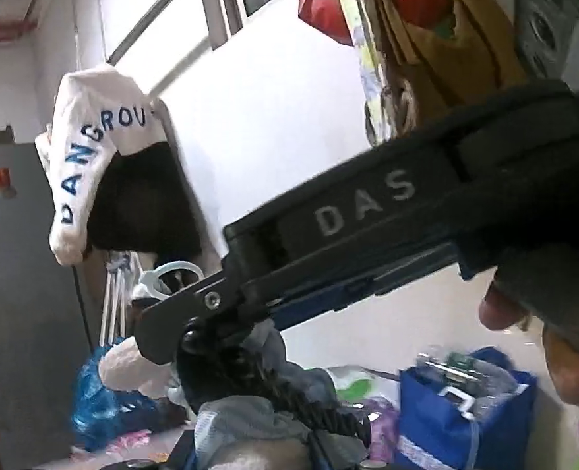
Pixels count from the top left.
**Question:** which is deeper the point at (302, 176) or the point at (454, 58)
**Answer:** The point at (302, 176).

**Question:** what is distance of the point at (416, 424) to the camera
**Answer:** 79.3 cm.

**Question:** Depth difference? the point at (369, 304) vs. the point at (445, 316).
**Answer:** 14.2 cm.

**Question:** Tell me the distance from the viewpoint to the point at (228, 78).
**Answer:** 134.4 cm.

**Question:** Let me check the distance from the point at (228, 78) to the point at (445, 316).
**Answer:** 87.4 cm.

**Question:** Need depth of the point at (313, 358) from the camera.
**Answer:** 119.6 cm.

